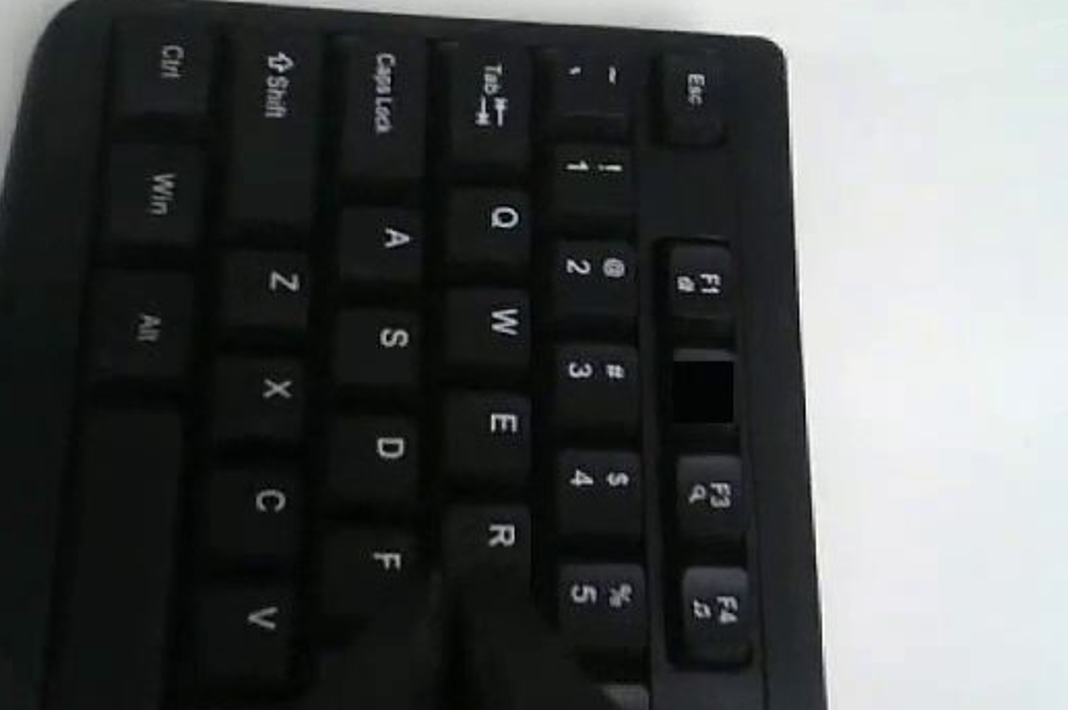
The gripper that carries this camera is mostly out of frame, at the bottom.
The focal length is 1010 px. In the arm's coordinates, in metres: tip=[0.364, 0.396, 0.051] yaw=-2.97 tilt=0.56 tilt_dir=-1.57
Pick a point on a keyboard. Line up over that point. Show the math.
Keyboard: pixel (366, 304)
Going straight down, the gripper lands at: (417, 671)
Error right in the image ≈ -0.010 m
Error up in the image ≈ 0.061 m
Image right, in the arm's axes = (cos(yaw), sin(yaw)) = (cos(-2.97), sin(-2.97)) = (-0.985, -0.171)
Image up, in the arm's axes = (-sin(yaw), cos(yaw)) = (0.171, -0.985)
Move = error right * image right + error up * image up = -0.010 * (-0.985, -0.171) + 0.061 * (0.171, -0.985) = (0.020, -0.058) m
Target = tip + move = (0.364, 0.396) + (0.020, -0.058) = (0.384, 0.338) m
Distance to move = sqrt(0.020^2 + (-0.058)^2) = 0.061 m
Already lined up (within 0.02 m)? 0.061 >= 0.02, so no
